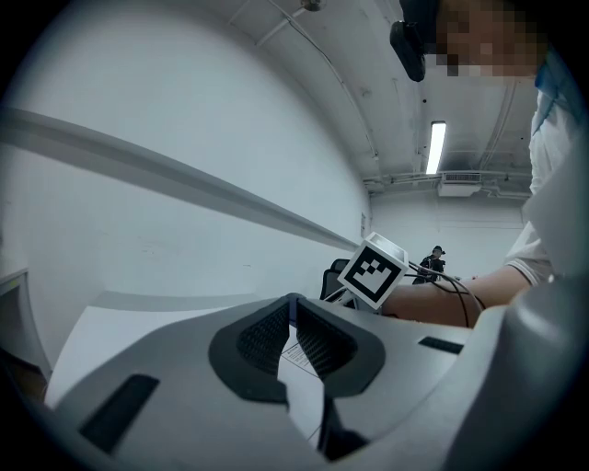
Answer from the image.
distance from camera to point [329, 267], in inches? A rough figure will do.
About 81 in.
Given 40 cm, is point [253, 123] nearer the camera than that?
No.
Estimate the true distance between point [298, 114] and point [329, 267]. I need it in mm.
About 2058 mm.
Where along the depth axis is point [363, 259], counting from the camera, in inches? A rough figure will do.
About 6 in.
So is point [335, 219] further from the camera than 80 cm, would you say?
Yes.
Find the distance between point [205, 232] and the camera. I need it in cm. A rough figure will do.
About 81 cm.
